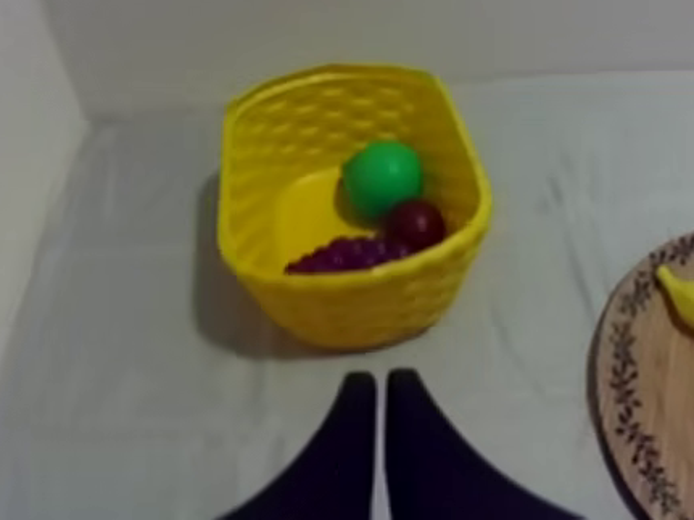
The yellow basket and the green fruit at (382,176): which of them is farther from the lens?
The green fruit lies farther out.
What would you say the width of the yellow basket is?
I'd put it at 19.1 centimeters.
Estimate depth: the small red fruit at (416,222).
49.9 centimeters or so.
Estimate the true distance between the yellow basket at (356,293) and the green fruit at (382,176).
Roughly 16.1 centimeters in a straight line.
